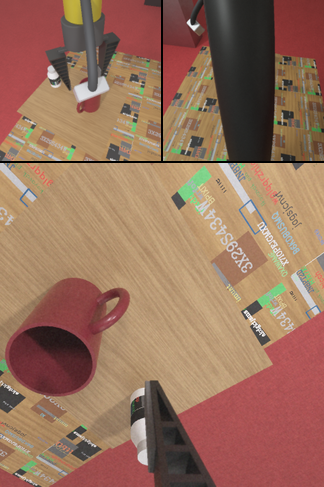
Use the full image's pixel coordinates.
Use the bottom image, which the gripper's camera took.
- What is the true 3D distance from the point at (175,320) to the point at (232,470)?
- 65.9 inches.
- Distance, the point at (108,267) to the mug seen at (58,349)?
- 4.1 inches.
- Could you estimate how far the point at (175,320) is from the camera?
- 12.4 inches.
